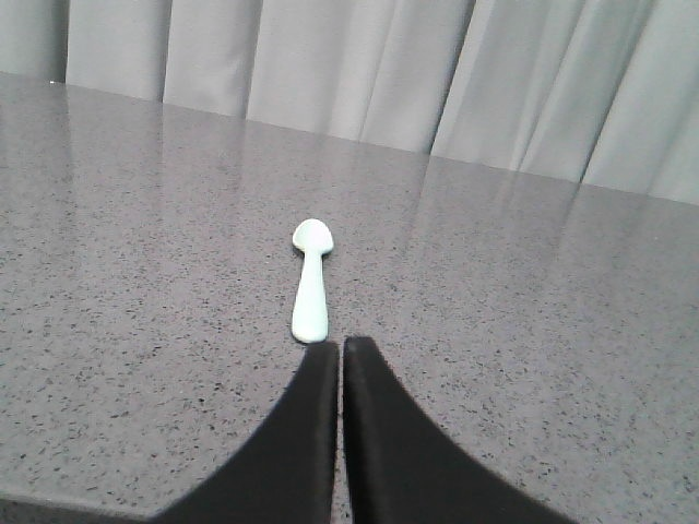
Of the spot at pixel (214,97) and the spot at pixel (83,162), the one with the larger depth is the spot at pixel (214,97).
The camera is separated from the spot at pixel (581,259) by 20.5 inches.
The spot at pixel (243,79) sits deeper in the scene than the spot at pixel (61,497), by 22.1 inches.
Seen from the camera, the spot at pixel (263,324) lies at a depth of 12.8 inches.
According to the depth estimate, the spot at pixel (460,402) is 11.6 inches from the camera.
